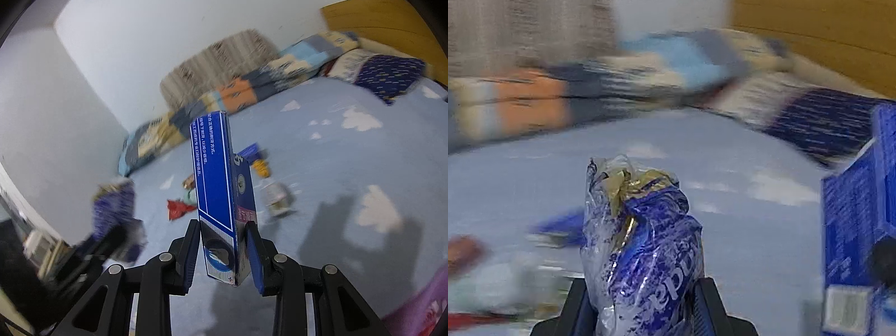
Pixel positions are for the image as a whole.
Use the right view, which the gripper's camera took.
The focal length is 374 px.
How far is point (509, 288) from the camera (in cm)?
35.3
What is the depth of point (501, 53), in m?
1.00
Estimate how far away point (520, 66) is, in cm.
102.9
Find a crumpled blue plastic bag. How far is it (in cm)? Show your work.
Pixel: (646, 273)
Edge pixels: (586, 288), (694, 281)
Apparent size = √((694 - 586)² + (288 - 281)²) = 108 px
Real size ≈ 3.2 cm
Depth = focal length × real size / apparent size = 374 × 3.2 / 108 = 11.1 cm
